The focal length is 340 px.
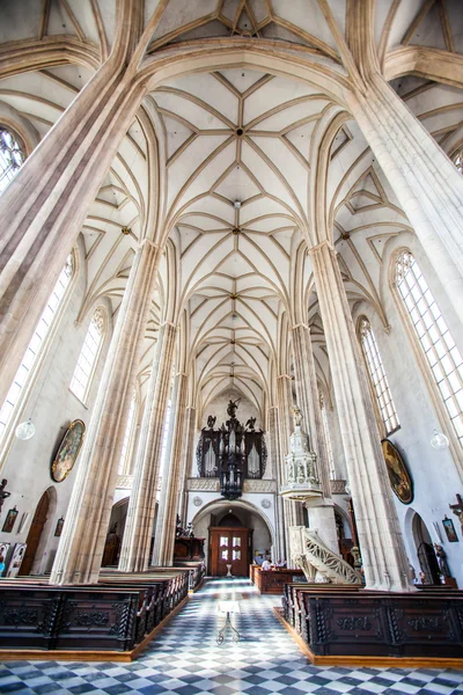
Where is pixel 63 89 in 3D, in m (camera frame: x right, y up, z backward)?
(-4.75, 7.26, -9.52)

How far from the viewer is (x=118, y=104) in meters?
6.85

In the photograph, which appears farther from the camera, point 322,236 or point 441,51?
point 322,236

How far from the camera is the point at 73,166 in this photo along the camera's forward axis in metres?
5.27

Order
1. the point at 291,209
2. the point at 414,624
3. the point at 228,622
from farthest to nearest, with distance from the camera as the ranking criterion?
the point at 291,209 → the point at 228,622 → the point at 414,624

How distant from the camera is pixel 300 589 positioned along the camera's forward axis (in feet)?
20.7

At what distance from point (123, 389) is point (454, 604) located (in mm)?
6993

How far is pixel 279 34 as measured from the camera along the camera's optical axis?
9.30 metres

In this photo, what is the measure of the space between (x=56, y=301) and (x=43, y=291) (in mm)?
9875

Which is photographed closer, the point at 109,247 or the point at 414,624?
the point at 414,624

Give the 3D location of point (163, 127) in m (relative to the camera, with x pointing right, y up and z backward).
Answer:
(-2.23, 7.23, -11.12)

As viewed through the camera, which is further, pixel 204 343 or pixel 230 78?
pixel 204 343

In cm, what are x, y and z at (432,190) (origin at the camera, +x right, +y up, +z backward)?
(303, 237, -509)

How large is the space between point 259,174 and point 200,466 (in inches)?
707

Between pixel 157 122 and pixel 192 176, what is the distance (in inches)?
82.8

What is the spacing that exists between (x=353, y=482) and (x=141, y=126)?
11825mm

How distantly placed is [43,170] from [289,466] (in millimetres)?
9734

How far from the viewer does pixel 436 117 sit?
9.86 m

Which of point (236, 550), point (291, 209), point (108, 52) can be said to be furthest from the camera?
point (236, 550)

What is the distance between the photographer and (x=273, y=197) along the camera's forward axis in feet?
43.7

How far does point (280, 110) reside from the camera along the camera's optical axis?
428 inches

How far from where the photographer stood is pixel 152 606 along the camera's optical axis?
5.98 metres

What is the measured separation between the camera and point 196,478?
2112 cm
